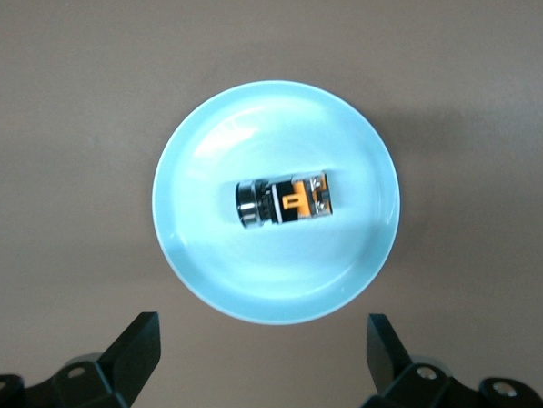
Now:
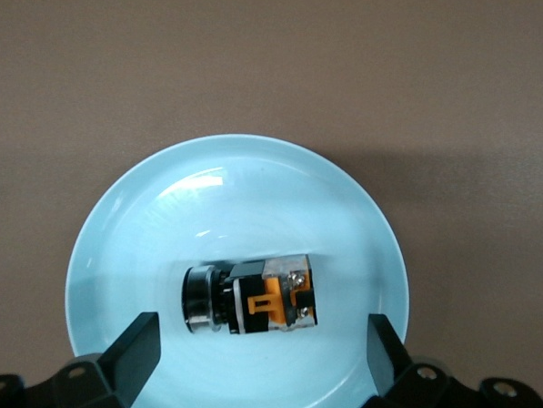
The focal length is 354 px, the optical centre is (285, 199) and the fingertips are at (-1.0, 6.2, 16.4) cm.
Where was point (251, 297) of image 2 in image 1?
[285, 196]
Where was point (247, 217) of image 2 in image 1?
[278, 144]
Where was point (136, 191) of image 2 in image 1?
[194, 131]
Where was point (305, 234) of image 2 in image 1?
[321, 155]
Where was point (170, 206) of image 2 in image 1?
[220, 140]
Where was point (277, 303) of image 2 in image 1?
[303, 200]
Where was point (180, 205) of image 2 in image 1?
[227, 139]
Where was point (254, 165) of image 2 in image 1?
[280, 105]
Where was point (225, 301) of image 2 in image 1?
[266, 201]
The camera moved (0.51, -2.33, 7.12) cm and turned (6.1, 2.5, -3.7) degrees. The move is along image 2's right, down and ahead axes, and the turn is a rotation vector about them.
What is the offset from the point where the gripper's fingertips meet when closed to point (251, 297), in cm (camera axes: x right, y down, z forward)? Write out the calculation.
Same point in image 1: (285, 196)
Lens distortion: small
Without the rotation = (285, 196) rotated by (-6.1, -2.5, 3.7) degrees = (268, 233)
Shift in y = 233 - 297 = -64 px
Pixels from centre = 233 - 199 = 34 px
Depth = (focal length · move down - pixels from centre · move ahead) / shift = (354 · (-2.33) - 34 · 7.12) / (-64) = (-824.82 - 242.08) / (-64) = -1066.9 / (-64) = 16.7 cm
Right of the camera = (x - centre x) · depth / focal length = (251 - 285) · 16.7 / 354 = -1.6 cm
Down from the camera = (y - centre y) · depth / focal length = (297 - 199) · 16.7 / 354 = 4.6 cm
From the fingertips = (right, down, depth) - fingertips = (-1.6, 4.6, 16.7) - (-1.0, 6.2, 16.4) = (-0.6, -1.6, 0.3) cm
Between the fingers? maybe
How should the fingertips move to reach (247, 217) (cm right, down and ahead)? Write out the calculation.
Same point in image 1: (278, 144)
Lens distortion: small
Without the rotation = (278, 144) rotated by (-6.1, -2.5, 3.7) degrees = (265, 181)
Shift in y = 181 - 217 = -36 px
Pixels from centre = 181 - 199 = -18 px
Depth = (focal length · move down - pixels from centre · move ahead) / shift = (354 · (-2.33) - (-18) · 7.12) / (-36) = (-824.82 - (-128.16)) / (-36) = -696.66 / (-36) = 19.4 cm
Right of the camera = (x - centre x) · depth / focal length = (247 - 285) · 19.4 / 354 = -2.1 cm
Down from the camera = (y - centre y) · depth / focal length = (217 - 199) · 19.4 / 354 = 1.0 cm
From the fingertips = (right, down, depth) - fingertips = (-2.1, 1.0, 19.4) - (-1.0, 6.2, 16.4) = (-1.1, -5.2, 3.0) cm
Between the fingers? no
